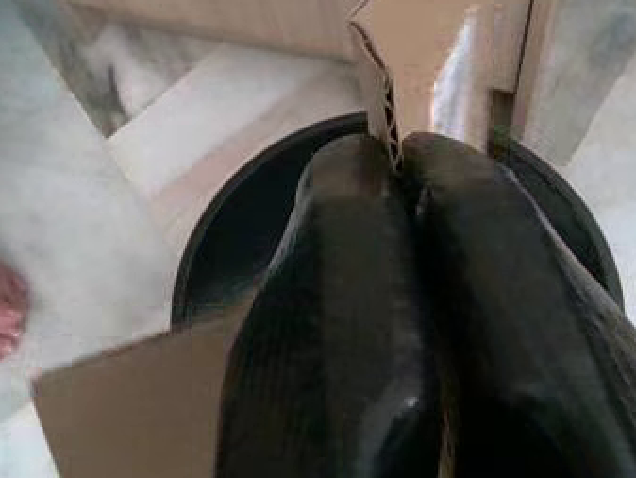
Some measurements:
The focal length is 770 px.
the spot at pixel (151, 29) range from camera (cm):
97.9
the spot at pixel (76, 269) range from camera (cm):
86.2
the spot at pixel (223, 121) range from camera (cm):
91.0
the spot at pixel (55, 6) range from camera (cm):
101.9
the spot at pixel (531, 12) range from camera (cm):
65.5
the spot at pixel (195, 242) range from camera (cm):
54.4
